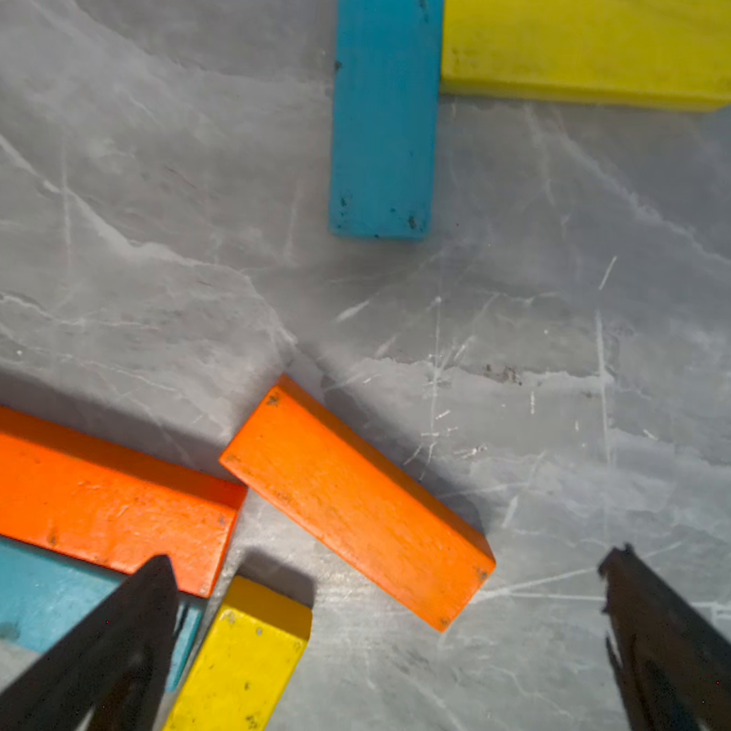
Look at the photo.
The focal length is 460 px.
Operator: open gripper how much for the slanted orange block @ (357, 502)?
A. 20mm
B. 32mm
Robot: B
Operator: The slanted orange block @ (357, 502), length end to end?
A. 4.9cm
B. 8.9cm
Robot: B
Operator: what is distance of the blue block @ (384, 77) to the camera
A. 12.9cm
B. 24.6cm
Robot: A
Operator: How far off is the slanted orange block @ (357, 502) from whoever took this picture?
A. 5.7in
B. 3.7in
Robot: A
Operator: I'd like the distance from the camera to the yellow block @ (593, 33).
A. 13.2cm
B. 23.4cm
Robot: A
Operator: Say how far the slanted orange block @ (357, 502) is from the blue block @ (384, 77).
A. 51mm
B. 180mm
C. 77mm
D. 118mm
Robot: D
